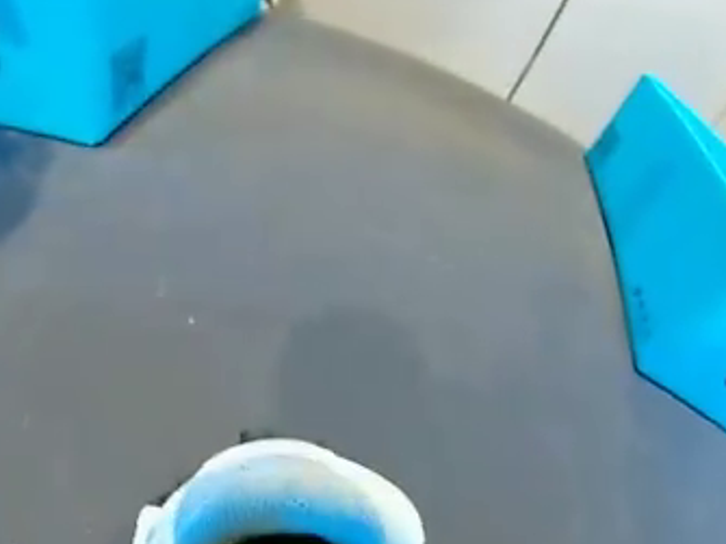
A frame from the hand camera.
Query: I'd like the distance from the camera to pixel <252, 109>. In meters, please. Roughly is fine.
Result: 0.33 m
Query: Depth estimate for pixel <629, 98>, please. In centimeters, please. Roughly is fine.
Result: 42 cm
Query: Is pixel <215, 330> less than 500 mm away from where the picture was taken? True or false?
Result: True
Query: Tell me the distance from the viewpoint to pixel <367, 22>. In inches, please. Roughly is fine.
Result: 56 in
